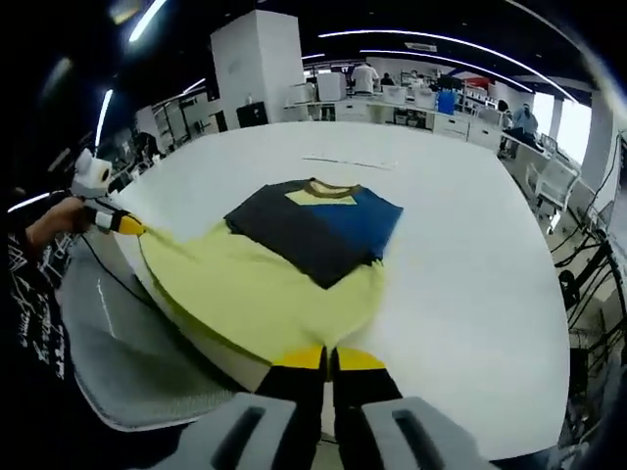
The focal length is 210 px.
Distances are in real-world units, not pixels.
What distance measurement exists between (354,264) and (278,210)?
20.0cm

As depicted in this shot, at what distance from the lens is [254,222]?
376 mm

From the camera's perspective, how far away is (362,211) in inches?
15.07

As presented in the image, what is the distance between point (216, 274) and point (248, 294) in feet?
0.225

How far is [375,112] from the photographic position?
2186 millimetres

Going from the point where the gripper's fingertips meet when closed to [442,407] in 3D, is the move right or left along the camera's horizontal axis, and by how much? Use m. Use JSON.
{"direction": "right", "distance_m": 0.115}

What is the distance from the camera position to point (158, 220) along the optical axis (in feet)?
1.535

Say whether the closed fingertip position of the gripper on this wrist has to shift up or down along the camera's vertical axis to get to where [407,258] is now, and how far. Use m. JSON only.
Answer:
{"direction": "up", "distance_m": 0.043}

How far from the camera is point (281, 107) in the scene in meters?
2.406

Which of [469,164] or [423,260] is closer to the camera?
[423,260]

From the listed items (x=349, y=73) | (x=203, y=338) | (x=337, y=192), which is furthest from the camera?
(x=349, y=73)

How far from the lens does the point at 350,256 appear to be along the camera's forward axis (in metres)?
0.303

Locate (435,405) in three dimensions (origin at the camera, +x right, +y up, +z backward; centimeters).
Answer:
(11.8, -16.7, -14.9)

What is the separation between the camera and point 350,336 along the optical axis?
217 mm

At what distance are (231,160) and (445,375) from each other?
0.914 meters

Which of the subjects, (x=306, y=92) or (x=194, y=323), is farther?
(x=306, y=92)

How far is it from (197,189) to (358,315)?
0.630m

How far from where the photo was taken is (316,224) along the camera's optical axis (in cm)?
35.9

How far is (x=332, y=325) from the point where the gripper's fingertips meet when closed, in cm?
9.5

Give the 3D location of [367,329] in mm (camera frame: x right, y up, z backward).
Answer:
(51, -94, -226)

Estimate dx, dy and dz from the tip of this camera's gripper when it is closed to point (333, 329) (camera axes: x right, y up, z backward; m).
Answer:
(-0.001, -0.032, -0.087)

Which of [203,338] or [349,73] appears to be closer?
[203,338]

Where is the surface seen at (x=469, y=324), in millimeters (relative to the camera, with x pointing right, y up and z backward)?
(189, -98, -208)

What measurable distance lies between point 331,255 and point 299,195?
0.637 ft

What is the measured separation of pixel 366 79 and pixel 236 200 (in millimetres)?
4496

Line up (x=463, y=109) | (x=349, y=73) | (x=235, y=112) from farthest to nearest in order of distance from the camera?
1. (x=463, y=109)
2. (x=349, y=73)
3. (x=235, y=112)

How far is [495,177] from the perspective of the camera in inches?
19.52
